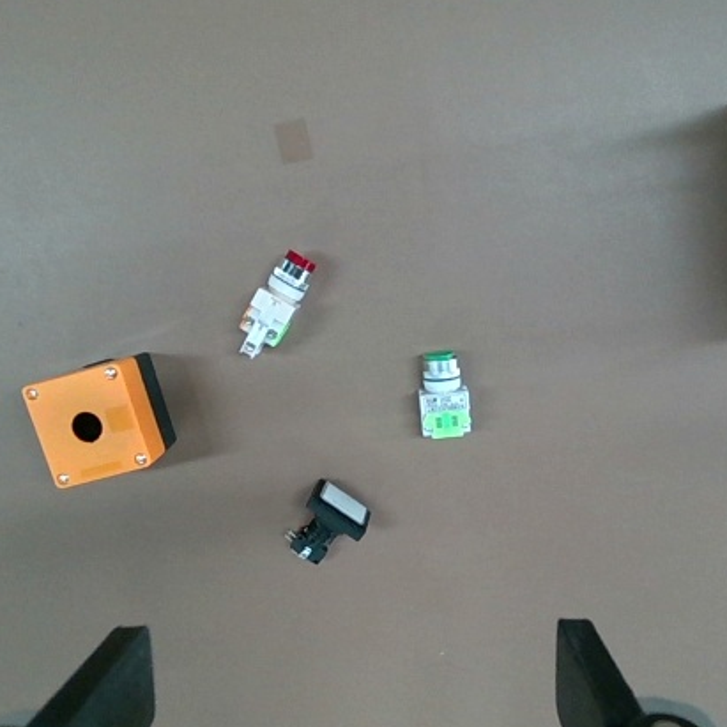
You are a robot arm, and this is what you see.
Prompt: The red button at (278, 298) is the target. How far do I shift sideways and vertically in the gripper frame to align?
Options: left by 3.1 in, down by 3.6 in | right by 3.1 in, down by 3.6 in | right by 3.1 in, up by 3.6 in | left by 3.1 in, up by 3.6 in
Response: left by 3.1 in, up by 3.6 in

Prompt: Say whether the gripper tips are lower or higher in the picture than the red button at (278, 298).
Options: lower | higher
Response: lower

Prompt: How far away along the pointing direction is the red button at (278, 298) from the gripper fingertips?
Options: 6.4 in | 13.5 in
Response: 13.5 in

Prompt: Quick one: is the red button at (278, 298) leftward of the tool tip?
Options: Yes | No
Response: Yes

